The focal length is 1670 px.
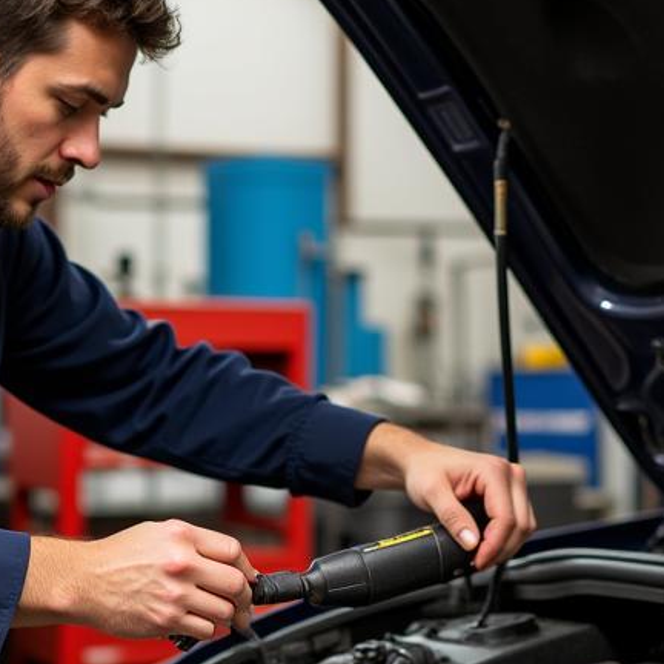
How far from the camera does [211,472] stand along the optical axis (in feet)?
6.45

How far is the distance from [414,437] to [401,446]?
0.06 feet

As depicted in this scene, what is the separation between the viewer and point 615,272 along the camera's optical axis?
193cm

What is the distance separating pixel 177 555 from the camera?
54.4 inches

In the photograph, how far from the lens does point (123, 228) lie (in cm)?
925

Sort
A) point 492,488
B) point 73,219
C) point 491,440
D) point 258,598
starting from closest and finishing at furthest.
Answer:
point 258,598, point 492,488, point 491,440, point 73,219

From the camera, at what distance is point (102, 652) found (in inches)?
162

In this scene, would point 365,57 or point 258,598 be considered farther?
point 365,57

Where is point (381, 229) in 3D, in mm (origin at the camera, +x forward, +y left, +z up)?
(9939, -287, 592)

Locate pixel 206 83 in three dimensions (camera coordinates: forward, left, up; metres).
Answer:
(9.49, 0.71, 1.38)

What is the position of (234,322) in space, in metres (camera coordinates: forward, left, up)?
(4.40, 0.26, 0.03)

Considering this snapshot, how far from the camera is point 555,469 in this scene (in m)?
5.78

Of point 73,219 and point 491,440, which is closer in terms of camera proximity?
point 491,440

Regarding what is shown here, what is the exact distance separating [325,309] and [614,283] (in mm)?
5877

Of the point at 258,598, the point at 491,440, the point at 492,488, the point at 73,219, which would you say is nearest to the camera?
the point at 258,598

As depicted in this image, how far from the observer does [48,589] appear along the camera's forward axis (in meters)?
1.37

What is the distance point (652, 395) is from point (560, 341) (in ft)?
0.41

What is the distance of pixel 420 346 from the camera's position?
32.6 feet

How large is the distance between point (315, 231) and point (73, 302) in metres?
4.99

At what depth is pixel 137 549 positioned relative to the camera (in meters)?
1.39

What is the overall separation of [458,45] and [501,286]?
0.26m

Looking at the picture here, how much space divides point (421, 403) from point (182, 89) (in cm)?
376

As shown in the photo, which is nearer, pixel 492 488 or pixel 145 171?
pixel 492 488
